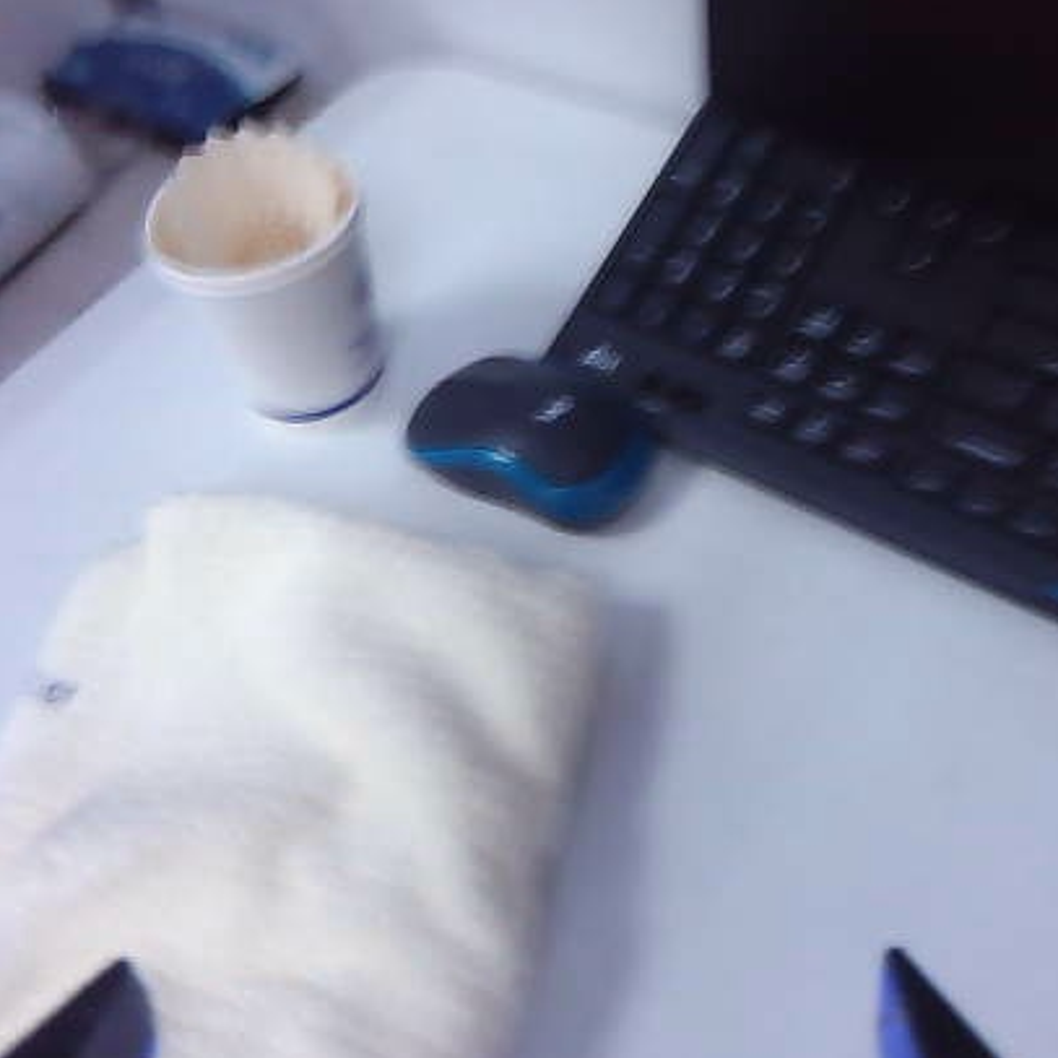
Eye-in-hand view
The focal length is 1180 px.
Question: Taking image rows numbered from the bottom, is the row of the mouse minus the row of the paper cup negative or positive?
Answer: negative

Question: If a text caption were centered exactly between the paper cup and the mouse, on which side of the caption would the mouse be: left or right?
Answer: right

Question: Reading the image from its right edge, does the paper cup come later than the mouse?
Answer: yes

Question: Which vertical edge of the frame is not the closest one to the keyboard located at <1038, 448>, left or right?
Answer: left

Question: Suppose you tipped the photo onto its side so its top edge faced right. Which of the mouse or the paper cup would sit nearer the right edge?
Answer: the paper cup

